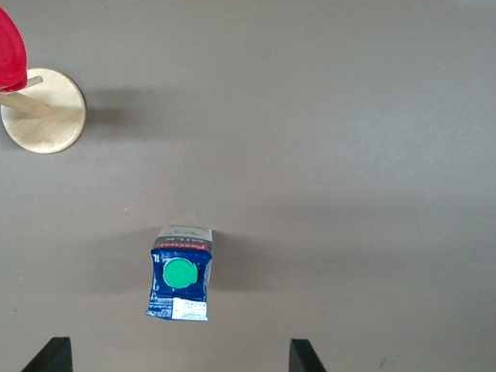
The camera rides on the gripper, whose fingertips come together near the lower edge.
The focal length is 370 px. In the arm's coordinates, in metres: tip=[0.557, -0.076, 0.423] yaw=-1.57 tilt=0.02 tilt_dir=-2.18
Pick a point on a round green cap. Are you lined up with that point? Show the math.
Round green cap: pixel (180, 273)
Where the gripper would land: (191, 256)
Error right in the image ≈ -0.012 m
Error up in the image ≈ -0.017 m
Image right, in the arm's axes = (cos(yaw), sin(yaw)) = (cos(-1.57), sin(-1.57)) = (0.001, -1.000)
Image up, in the arm's axes = (-sin(yaw), cos(yaw)) = (1.000, 0.001)
Move = error right * image right + error up * image up = -0.012 * (0.001, -1.000) + (-0.017) * (1.000, 0.001) = (-0.017, 0.012) m
New position = tip + move = (0.557, -0.076) + (-0.017, 0.012) = (0.540, -0.064) m
Distance to move = sqrt((-0.017)^2 + 0.012^2) = 0.021 m
Lined up (within 0.02 m)? 0.021 >= 0.02, so no
